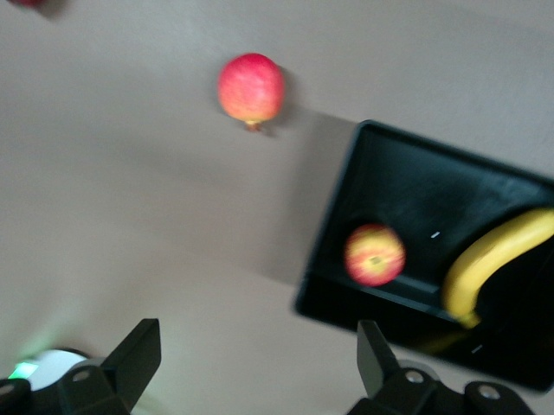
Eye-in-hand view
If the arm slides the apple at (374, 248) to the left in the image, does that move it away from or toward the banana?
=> Away from
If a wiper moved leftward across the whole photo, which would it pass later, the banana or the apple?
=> The apple
